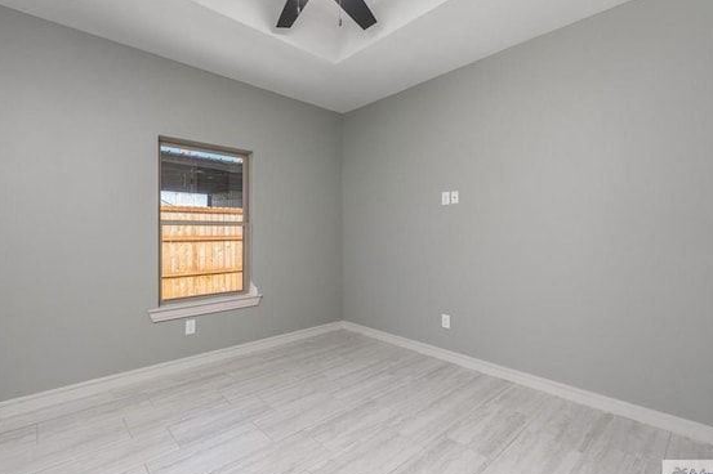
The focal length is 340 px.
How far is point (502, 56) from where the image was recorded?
2891 mm

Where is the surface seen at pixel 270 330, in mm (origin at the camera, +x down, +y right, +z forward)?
(997, -933, 3639)

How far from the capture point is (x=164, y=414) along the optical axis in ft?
7.51

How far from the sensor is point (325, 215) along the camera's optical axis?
4.19 metres

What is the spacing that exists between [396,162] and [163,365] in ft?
9.74

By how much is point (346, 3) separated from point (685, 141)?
225cm

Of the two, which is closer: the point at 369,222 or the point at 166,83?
the point at 166,83

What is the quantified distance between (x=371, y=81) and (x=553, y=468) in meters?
3.34

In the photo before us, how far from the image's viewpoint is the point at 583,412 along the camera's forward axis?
7.80 feet

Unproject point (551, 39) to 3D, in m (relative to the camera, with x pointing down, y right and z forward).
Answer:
(-1.51, 1.48, 2.63)

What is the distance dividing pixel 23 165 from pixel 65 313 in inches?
42.7

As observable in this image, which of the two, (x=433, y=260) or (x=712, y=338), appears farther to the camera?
(x=433, y=260)

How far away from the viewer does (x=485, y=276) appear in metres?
3.04

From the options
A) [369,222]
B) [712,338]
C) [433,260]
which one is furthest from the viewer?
[369,222]

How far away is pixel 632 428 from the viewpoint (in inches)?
86.3

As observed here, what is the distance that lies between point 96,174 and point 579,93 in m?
3.68

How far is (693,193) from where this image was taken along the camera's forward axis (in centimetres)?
209

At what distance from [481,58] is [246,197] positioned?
2612 mm

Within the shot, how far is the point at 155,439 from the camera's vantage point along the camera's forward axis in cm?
200

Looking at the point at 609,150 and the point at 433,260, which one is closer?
the point at 609,150

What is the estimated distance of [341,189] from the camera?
14.3 feet

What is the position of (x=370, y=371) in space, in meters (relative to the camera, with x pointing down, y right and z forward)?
(1.18, 0.12, 3.03)

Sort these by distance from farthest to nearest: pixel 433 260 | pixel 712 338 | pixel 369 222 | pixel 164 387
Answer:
pixel 369 222 → pixel 433 260 → pixel 164 387 → pixel 712 338
